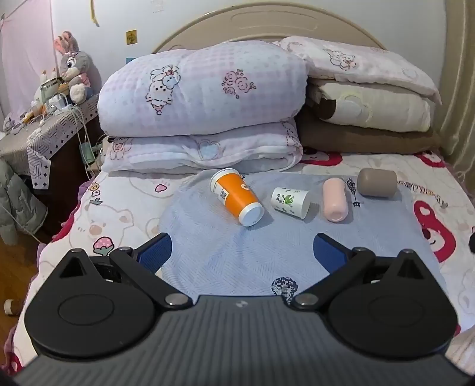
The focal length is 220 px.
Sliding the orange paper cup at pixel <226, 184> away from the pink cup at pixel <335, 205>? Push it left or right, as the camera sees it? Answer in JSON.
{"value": "left"}
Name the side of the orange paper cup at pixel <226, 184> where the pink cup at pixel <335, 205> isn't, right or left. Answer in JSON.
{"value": "left"}
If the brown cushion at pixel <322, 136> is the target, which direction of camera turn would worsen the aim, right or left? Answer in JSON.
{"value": "left"}
